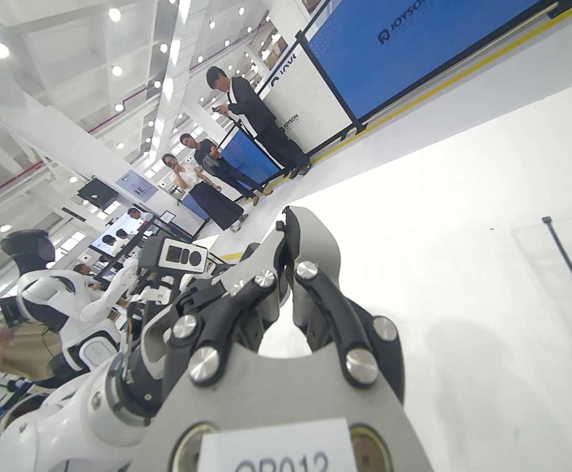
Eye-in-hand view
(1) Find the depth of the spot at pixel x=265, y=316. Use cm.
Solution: 8.9 cm.
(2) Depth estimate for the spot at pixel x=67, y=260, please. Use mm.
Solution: 4188 mm.
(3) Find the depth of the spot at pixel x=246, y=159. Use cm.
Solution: 338.5 cm.
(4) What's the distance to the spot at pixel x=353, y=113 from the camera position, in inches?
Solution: 85.8 in.
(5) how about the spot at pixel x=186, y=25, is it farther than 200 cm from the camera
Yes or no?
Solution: Yes.
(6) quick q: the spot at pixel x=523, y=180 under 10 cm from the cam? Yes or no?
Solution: No.
